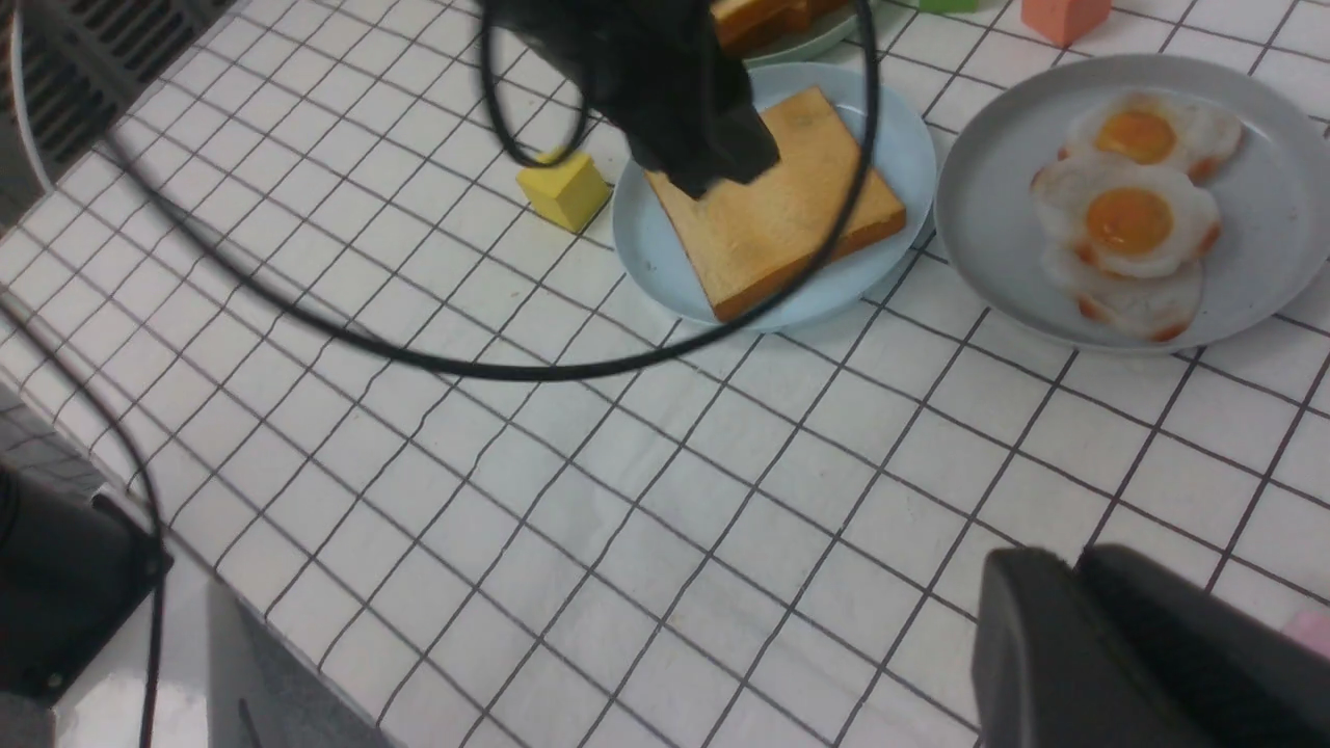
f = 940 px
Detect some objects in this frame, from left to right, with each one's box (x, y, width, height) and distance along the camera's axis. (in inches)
1. yellow cube: [516, 152, 94, 81]; 22.1 in
2. light blue plate: [611, 62, 326, 269]; 21.8 in
3. toast slice: [646, 86, 260, 236]; 20.5 in
4. green plate: [744, 0, 137, 68]; 23.0 in
5. gray plate: [934, 55, 396, 297]; 18.4 in
6. fried egg: [1031, 152, 191, 126]; 18.1 in
7. fried egg: [1041, 245, 162, 98]; 17.7 in
8. fried egg: [1059, 91, 185, 92]; 19.1 in

